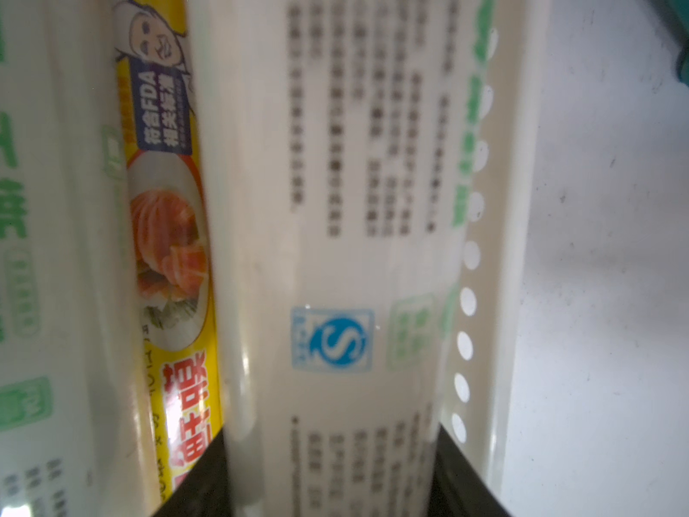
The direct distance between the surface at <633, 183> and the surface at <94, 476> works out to 28.7 centimeters.
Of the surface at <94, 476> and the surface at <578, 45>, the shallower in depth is the surface at <94, 476>.
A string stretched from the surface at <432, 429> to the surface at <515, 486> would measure 20.6 centimeters.
